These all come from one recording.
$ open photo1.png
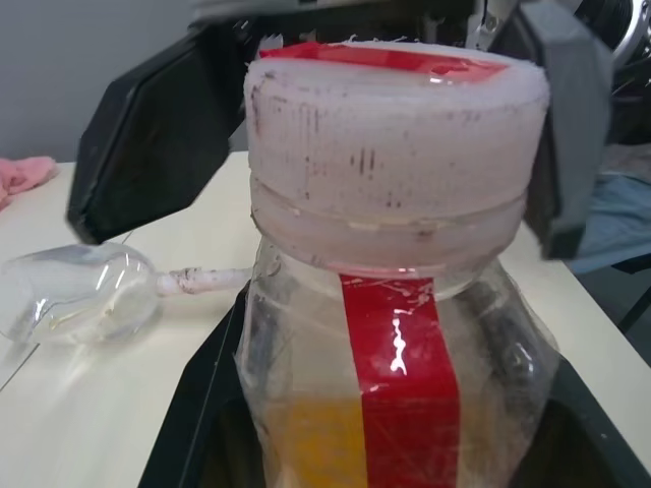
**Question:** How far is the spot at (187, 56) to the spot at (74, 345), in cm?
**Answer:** It's about 26.7 cm.

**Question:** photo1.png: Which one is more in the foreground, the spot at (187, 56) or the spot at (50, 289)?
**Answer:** Pretty sure it's the spot at (187, 56).

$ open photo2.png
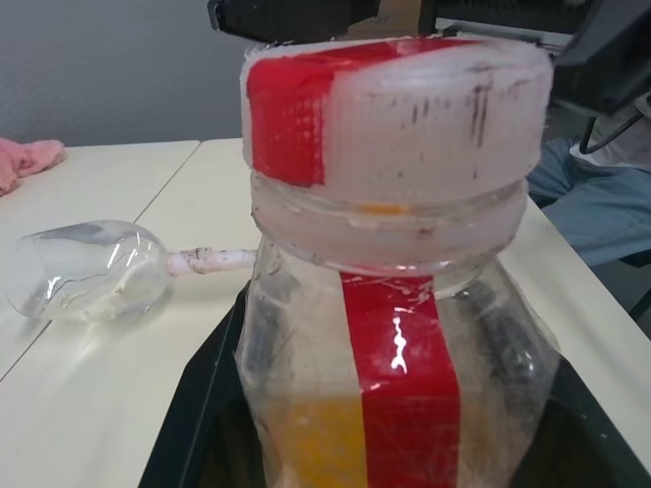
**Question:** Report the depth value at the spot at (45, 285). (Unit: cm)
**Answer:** Maybe 26.9 cm.

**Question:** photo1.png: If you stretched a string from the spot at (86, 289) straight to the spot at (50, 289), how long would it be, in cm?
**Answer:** 2.5 cm or so.

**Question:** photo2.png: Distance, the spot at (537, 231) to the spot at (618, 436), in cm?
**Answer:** Somewhere around 31.0 cm.

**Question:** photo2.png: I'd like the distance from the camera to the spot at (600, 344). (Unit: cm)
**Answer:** 23.5 cm from the camera.

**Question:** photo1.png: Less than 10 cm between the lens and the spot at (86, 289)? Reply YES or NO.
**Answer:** NO

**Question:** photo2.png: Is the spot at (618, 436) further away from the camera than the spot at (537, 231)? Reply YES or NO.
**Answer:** NO

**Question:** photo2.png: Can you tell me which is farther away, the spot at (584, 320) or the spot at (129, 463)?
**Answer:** The spot at (584, 320) is further.

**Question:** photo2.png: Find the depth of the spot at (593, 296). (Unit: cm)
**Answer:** It's roughly 26.9 cm from the lens.

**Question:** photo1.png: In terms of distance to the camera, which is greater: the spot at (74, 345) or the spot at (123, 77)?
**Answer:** The spot at (74, 345), I'd say.

